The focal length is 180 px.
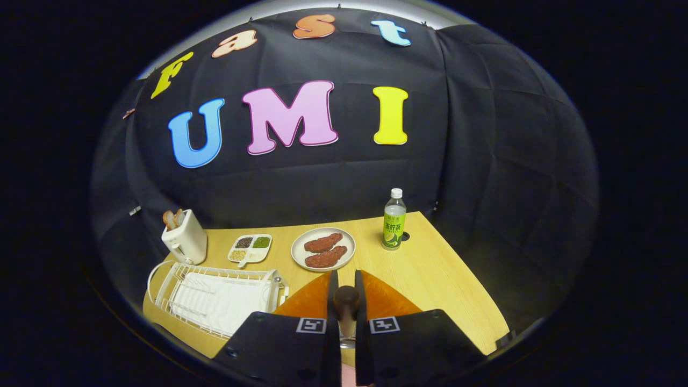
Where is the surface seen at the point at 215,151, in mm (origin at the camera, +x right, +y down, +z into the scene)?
(-534, -229, 535)

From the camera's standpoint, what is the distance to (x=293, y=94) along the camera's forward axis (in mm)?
522

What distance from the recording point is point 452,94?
1.972 ft

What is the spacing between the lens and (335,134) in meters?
0.625

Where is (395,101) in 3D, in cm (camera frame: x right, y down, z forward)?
(19.8, -47.6, 61.1)

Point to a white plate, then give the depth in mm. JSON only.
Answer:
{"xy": [299, 252], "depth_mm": 504}

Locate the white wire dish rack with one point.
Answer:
[215,298]

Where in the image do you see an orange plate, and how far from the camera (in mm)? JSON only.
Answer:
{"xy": [306, 301], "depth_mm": 88}

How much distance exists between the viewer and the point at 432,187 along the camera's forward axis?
2.816 feet

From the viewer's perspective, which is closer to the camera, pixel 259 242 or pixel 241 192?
pixel 259 242

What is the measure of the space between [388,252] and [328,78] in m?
0.747

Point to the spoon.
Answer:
[346,303]

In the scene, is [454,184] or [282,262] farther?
[454,184]

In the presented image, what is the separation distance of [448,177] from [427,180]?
0.429 ft

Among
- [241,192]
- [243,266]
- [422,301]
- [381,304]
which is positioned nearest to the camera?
[381,304]

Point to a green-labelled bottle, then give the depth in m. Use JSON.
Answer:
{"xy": [394, 223], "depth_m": 0.451}

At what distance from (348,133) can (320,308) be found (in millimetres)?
666

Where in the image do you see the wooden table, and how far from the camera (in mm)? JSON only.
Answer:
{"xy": [446, 279], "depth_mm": 362}

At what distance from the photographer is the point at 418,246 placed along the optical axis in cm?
50.2

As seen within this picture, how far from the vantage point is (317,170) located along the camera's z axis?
0.670 meters

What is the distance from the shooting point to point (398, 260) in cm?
45.9

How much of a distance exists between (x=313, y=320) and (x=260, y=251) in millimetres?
530

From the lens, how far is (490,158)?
545 millimetres
